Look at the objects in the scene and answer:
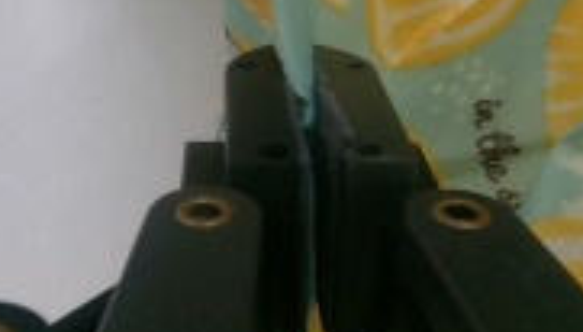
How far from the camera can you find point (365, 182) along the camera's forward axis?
8.5cm

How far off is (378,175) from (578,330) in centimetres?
3.0

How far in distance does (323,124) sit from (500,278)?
38 millimetres

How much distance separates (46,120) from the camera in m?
0.164

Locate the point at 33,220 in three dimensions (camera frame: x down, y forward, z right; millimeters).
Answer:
(12, 155, -58)

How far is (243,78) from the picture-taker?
0.107m

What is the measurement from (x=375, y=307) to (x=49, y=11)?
0.414 ft

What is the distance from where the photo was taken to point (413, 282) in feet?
0.248

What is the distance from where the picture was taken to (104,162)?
0.536 feet

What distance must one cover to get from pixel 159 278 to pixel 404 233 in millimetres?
27

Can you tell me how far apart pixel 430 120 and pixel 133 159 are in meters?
0.074

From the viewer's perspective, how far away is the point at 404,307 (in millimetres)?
83

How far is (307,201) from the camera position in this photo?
0.293ft

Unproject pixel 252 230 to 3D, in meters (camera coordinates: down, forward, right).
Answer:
(0.007, 0.075, -0.004)

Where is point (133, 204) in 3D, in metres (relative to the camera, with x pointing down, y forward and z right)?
(0.009, 0.161, -0.037)

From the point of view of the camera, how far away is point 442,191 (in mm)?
83

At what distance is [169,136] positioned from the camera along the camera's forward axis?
0.169 metres
